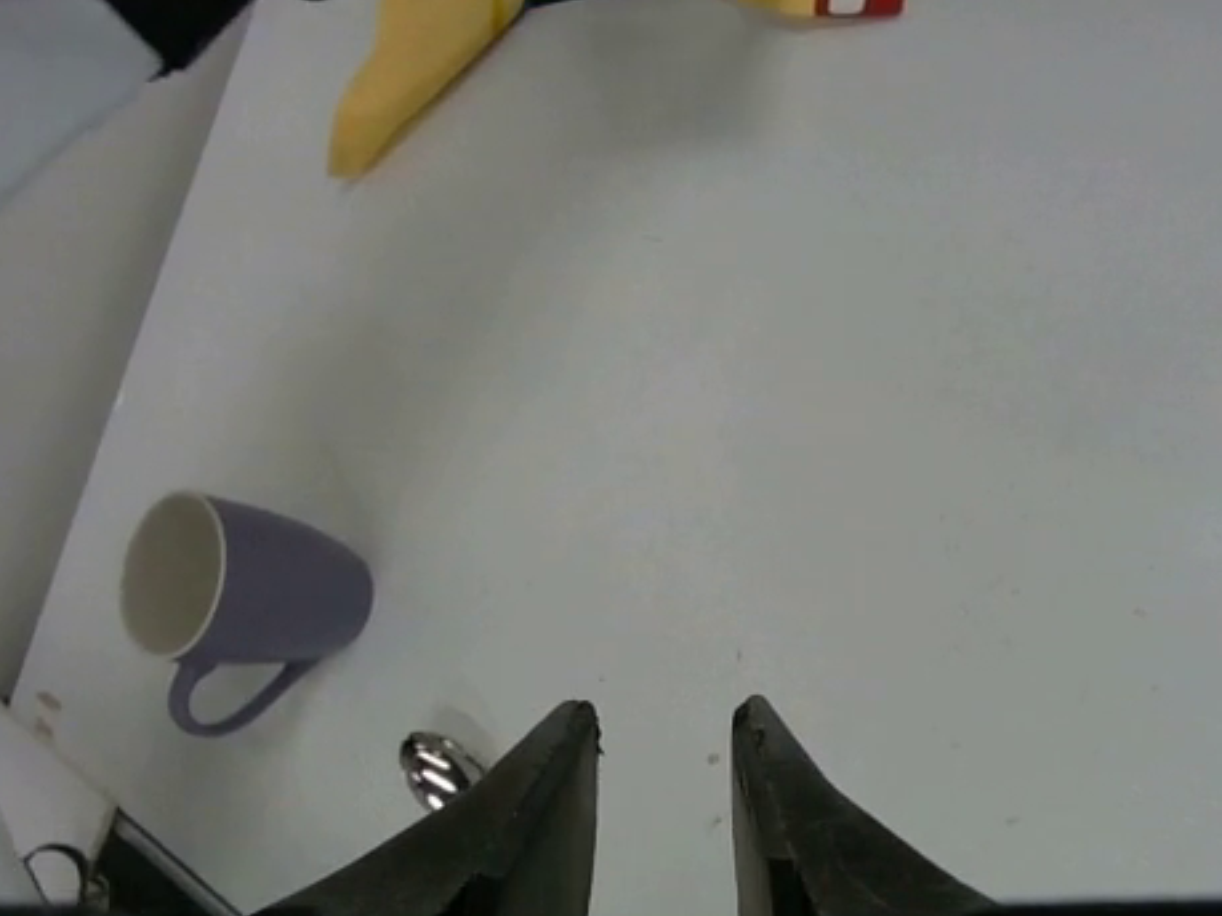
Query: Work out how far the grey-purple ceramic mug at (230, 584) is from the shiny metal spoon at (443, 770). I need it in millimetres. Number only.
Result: 132
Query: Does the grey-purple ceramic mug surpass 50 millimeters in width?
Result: Yep
